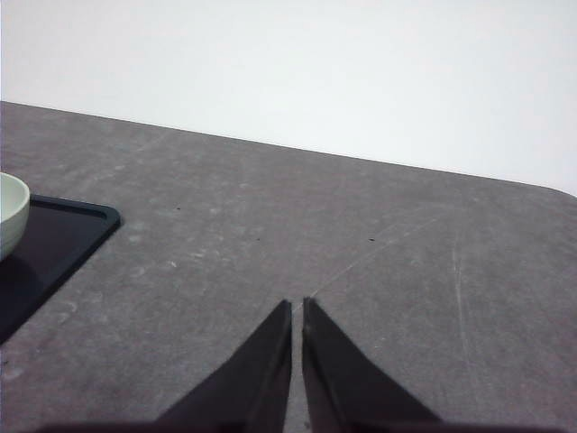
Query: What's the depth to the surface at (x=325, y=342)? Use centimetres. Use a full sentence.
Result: The surface at (x=325, y=342) appears at a camera distance of 9.6 centimetres.
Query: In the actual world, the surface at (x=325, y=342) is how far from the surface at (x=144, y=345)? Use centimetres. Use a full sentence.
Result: As the crow flies, the surface at (x=325, y=342) to the surface at (x=144, y=345) is 23.4 centimetres.
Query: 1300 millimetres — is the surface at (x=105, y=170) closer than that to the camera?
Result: yes
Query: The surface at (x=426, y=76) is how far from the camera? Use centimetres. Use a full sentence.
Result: Looking through the camera, the surface at (x=426, y=76) is about 65.9 centimetres away.
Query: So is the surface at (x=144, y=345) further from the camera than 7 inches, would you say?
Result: yes
